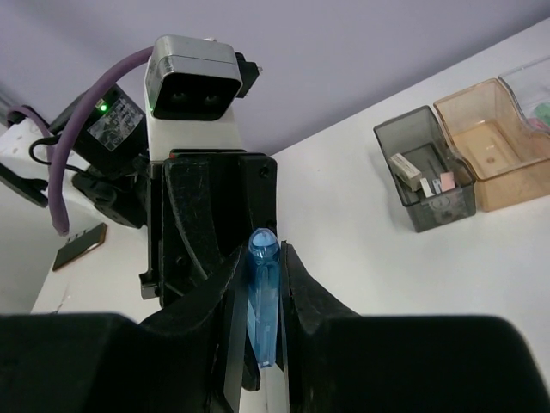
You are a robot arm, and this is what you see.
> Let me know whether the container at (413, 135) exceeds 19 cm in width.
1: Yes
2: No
2
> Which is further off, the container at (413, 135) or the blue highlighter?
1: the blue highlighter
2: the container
2
